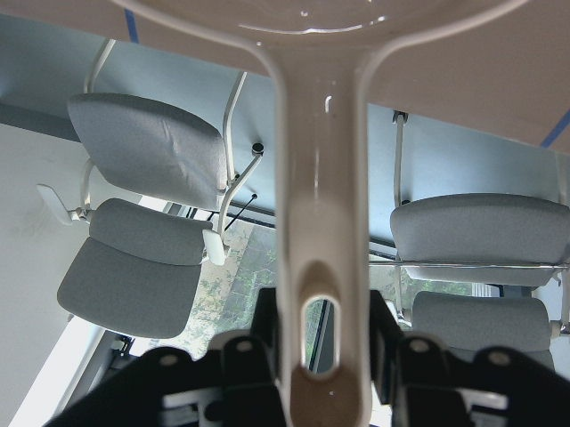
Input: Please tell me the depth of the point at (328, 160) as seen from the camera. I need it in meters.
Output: 0.144 m
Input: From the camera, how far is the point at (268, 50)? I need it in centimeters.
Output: 15.4 cm
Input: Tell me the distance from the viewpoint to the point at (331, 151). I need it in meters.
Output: 0.144 m
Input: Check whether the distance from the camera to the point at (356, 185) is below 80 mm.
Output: no
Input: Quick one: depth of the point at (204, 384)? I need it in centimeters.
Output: 10.2 cm
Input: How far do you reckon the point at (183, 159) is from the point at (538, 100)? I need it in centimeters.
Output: 91.2 cm
